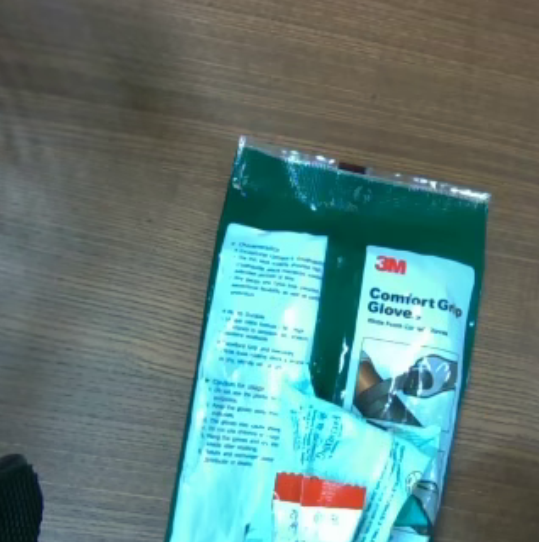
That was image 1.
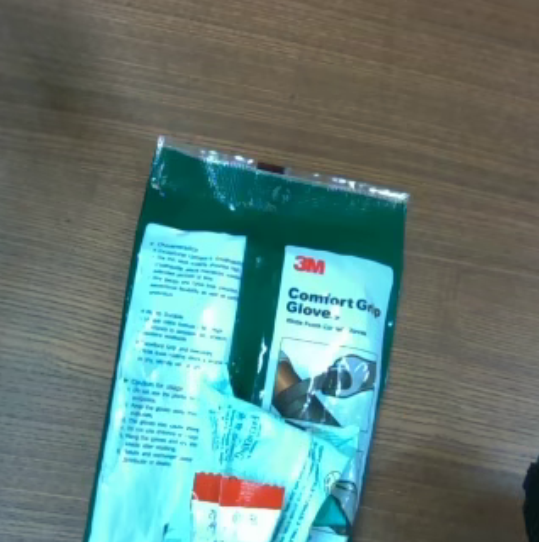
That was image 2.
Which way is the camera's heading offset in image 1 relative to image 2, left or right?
Left
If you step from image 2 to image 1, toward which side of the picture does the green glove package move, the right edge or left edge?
Right edge
